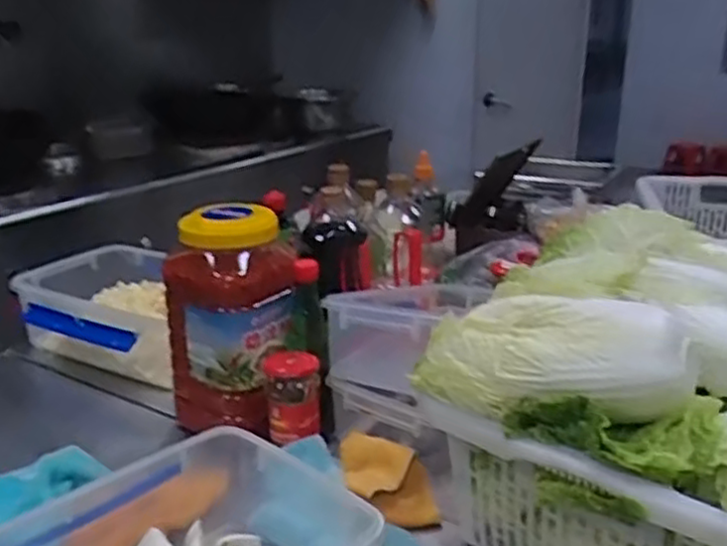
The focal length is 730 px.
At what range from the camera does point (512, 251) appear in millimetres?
1222

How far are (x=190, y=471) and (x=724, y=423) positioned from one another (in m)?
0.50

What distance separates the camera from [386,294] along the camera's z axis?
103.3 cm

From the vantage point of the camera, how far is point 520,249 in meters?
1.22

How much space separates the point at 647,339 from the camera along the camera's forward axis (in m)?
0.58

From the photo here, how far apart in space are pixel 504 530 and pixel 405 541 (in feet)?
0.34

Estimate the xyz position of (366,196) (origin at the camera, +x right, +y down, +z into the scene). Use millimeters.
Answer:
(5, -130, 1233)

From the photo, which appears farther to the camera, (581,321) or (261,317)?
(261,317)

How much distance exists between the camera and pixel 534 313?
0.64 metres

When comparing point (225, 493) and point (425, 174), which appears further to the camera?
point (425, 174)

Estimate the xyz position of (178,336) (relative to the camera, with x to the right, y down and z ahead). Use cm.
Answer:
(-23.3, 7.9, 91.4)

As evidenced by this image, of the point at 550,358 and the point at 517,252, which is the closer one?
the point at 550,358

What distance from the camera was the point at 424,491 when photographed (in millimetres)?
833

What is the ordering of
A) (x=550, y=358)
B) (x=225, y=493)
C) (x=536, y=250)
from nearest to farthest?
(x=550, y=358) < (x=225, y=493) < (x=536, y=250)

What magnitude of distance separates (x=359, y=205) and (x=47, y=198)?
134.2 cm

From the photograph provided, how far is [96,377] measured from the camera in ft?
3.64

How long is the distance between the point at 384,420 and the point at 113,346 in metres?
0.44

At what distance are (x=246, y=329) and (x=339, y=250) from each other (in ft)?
0.73

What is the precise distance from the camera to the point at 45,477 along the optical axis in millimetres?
802

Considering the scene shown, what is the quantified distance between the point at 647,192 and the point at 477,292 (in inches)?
28.70

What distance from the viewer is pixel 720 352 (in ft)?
2.02

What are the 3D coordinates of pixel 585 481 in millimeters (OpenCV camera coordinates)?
(174, 163, 569)

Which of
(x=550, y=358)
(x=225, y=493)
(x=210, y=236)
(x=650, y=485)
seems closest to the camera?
(x=650, y=485)
